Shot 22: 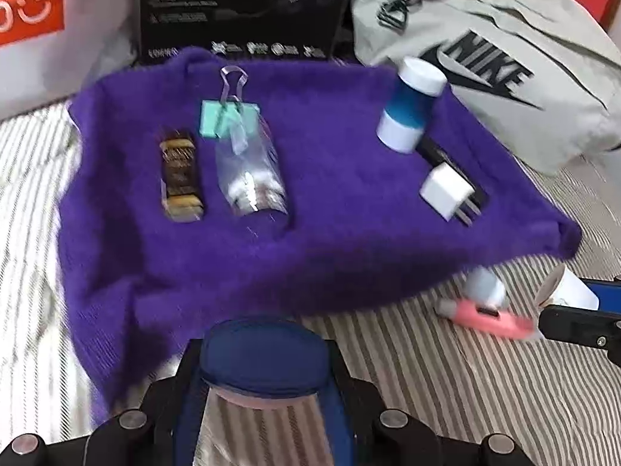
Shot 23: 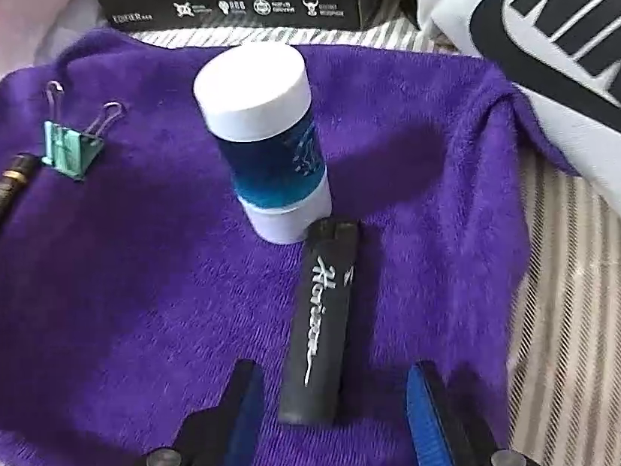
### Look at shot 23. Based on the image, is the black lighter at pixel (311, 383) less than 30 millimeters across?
yes

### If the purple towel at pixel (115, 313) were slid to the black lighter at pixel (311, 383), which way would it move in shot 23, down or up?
down

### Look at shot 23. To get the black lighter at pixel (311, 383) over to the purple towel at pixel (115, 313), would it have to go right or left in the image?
left

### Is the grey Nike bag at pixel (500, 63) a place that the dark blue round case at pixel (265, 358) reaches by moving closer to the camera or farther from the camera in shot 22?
farther

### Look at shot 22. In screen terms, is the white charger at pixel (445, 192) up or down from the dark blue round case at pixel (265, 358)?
up

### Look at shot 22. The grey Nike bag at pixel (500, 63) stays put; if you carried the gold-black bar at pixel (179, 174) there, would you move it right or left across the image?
right

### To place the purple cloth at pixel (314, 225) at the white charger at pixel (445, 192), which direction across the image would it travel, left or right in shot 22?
right

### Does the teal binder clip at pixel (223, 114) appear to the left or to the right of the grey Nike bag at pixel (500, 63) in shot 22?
left

